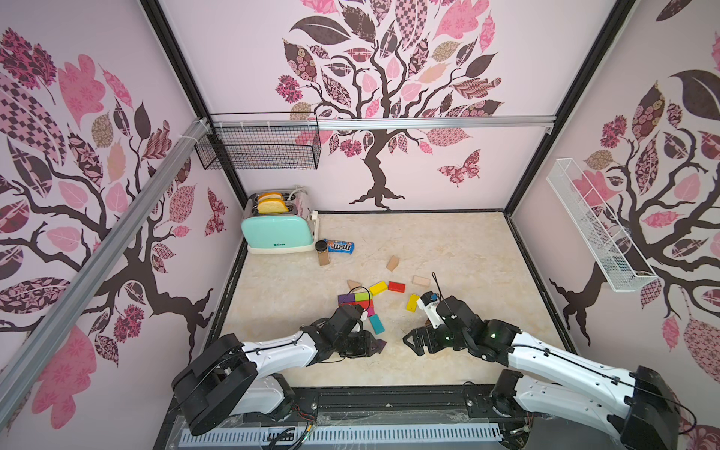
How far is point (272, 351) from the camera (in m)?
0.510
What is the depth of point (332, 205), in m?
1.255
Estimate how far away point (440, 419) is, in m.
0.734
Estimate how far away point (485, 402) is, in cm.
75.0
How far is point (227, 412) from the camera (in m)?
0.448
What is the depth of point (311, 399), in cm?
75.8
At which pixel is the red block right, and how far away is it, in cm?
(393, 287), 98.5 cm
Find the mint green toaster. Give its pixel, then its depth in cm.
(276, 221), 97.6 cm
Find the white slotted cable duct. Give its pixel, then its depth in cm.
(489, 430), 71.6 cm
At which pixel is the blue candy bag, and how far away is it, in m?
(336, 246), 1.100 m
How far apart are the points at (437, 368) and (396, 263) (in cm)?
37.6
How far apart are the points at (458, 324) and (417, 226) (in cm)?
63.4
